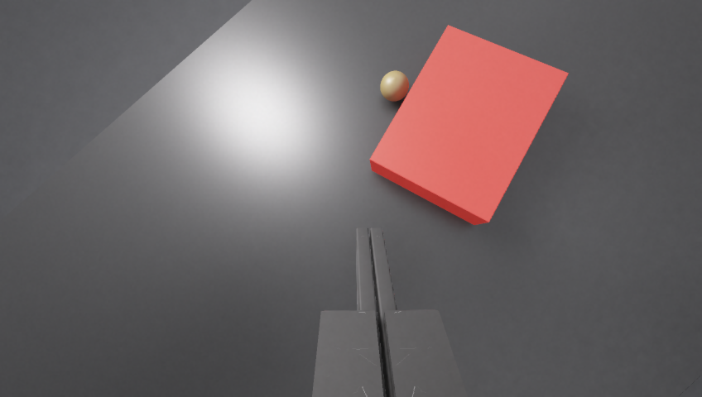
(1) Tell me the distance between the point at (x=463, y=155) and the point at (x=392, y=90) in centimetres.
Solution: 13 cm.
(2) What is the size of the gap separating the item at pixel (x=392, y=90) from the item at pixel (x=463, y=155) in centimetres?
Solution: 1 cm.
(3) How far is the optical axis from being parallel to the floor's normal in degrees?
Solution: 11°.
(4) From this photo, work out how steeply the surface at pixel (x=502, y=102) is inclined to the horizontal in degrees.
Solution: 0°.
